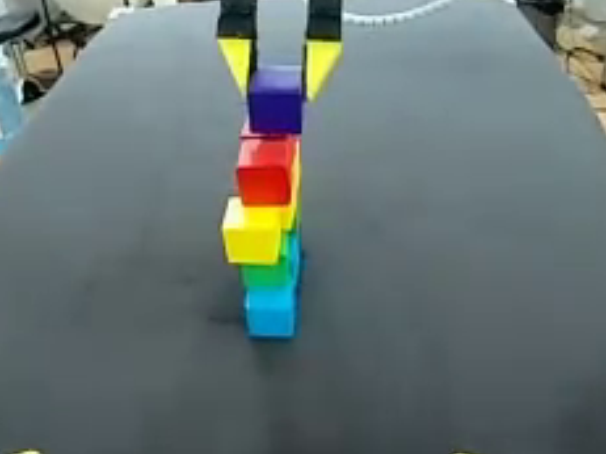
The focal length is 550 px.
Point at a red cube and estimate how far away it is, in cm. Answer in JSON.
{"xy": [266, 156], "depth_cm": 32.7}
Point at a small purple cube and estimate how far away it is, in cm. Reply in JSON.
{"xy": [279, 85], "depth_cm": 30.8}
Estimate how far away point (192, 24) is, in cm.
80.2
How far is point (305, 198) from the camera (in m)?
0.47
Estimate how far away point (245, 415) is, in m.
0.34
